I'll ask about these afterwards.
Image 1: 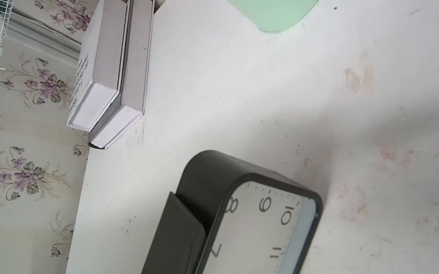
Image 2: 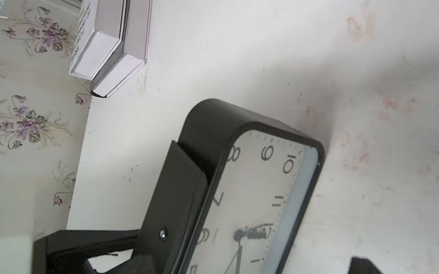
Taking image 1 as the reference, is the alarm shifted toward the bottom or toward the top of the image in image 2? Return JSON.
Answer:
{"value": "toward the top"}
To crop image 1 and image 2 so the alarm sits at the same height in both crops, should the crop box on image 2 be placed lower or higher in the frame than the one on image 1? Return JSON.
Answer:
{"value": "higher"}
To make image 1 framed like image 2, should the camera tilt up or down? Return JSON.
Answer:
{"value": "down"}
